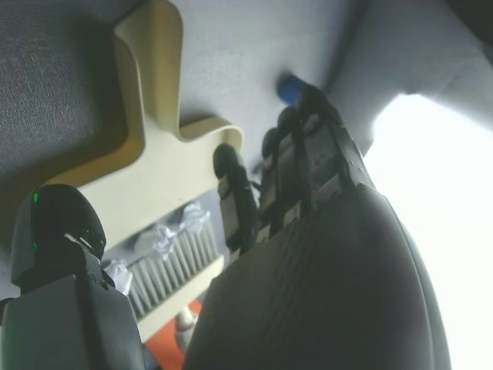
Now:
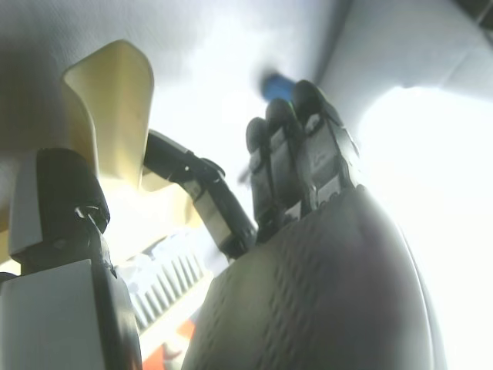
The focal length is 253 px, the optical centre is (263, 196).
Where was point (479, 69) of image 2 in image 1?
[476, 79]
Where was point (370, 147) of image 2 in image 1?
[375, 147]
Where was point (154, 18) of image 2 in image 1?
[196, 29]
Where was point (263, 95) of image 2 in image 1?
[279, 96]
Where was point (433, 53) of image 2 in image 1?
[435, 63]
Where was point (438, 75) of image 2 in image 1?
[439, 83]
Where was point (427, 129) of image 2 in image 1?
[428, 132]
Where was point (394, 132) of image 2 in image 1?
[397, 133]
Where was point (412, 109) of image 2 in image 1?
[415, 113]
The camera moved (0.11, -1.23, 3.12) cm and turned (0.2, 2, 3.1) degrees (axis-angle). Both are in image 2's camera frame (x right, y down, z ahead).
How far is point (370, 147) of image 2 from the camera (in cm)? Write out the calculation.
In image 1: (375, 147)
Lens distortion: small
With the camera's turn undone = (375, 147) rotated by (-0.2, -2, -3.1) degrees = (362, 143)
Shift in x = 362 - 370 = -8 px, too small to triangulate
Depth by eye ≈ 35.5 cm
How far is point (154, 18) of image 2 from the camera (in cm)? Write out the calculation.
In image 1: (196, 29)
Lens distortion: small
With the camera's turn undone = (196, 29) rotated by (-0.2, -2, -3.1) degrees = (178, 33)
Shift in x = 178 - 154 = 24 px
Pixels from centre = 178 - 263 = -85 px
Depth = (focal length * move right - pixels from centre * move ahead) / shift = (253 * 0.11 - (-85) * 3.12) / 24 = (27.83 - (-265.2)) / 24 = 293.03 / 24 = 12.2 cm
